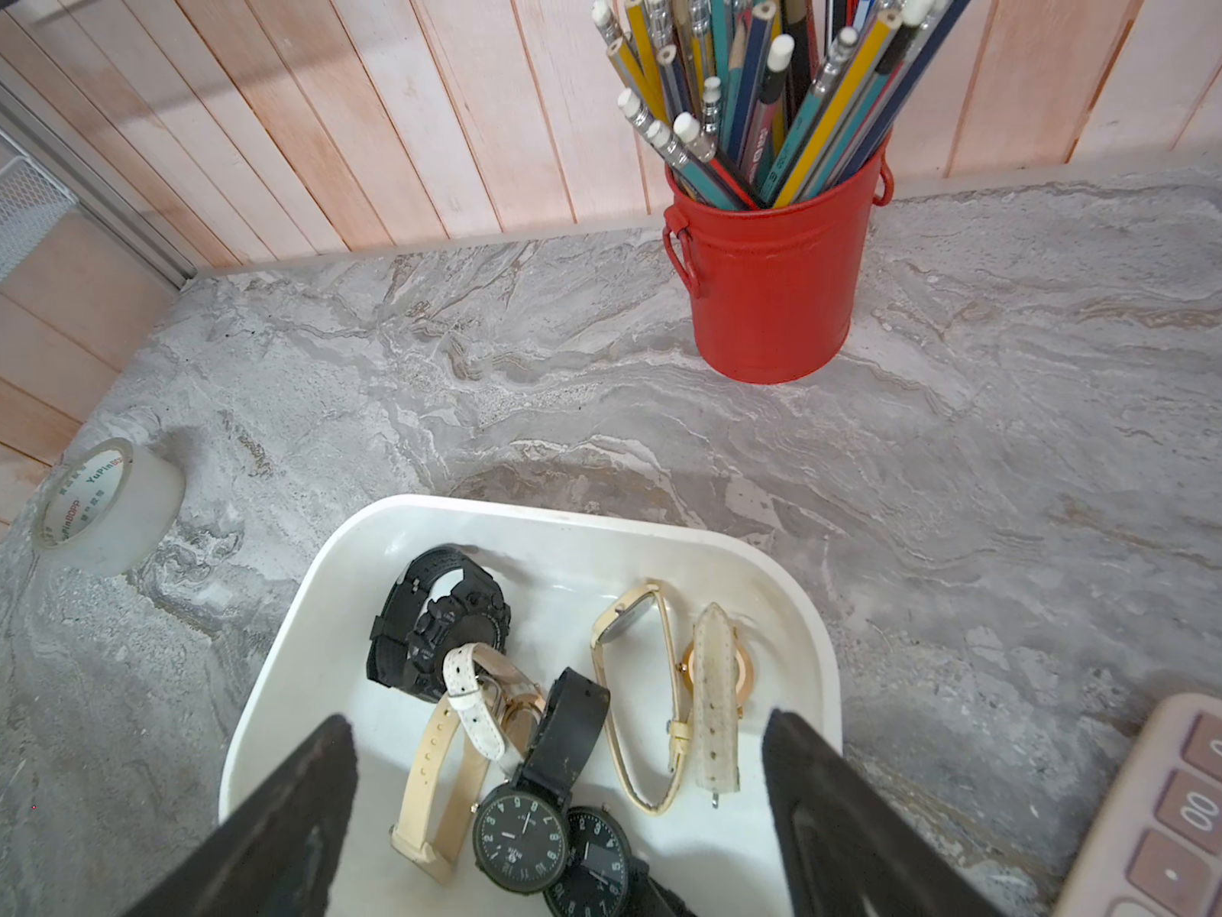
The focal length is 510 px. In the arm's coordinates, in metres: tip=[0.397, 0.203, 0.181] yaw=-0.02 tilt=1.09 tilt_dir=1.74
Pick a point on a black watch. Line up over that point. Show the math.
Black watch: pixel (414, 635)
Spot straight below the gripper: (692, 793)
Gap right in the image ~ -0.117 m
Gap up in the image ~ 0.059 m
Image right, in the arm's axes = (cos(yaw), sin(yaw)) = (cos(-0.02), sin(-0.02)) = (1.000, -0.020)
Image up, in the arm's axes = (-sin(yaw), cos(yaw)) = (0.020, 1.000)
Move = gap right * image right + gap up * image up = -0.117 * (1.000, -0.020) + 0.059 * (0.020, 1.000) = (-0.116, 0.061) m
New position = tip + move = (0.397, 0.203) + (-0.116, 0.061) = (0.281, 0.264) m
Distance to move = sqrt((-0.116)**2 + 0.061**2) = 0.131 m
Already lined up (within 0.02 m)? 0.131 >= 0.02, so no
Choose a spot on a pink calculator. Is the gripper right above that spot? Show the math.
Pink calculator: pixel (1172, 819)
Spot straight below the gripper: (692, 793)
Gap right in the image ~ 0.156 m
Gap up in the image ~ -0.007 m
Image right, in the arm's axes = (cos(yaw), sin(yaw)) = (cos(-0.02), sin(-0.02)) = (1.000, -0.020)
Image up, in the arm's axes = (-sin(yaw), cos(yaw)) = (0.020, 1.000)
Move = gap right * image right + gap up * image up = 0.156 * (1.000, -0.020) + (-0.007) * (0.020, 1.000) = (0.156, -0.010) m
New position = tip + move = (0.397, 0.203) + (0.156, -0.010) = (0.553, 0.193) m
Distance to move = sqrt(0.156**2 + (-0.010)**2) = 0.156 m
Lined up (within 0.02 m)? 0.156 >= 0.02, so no
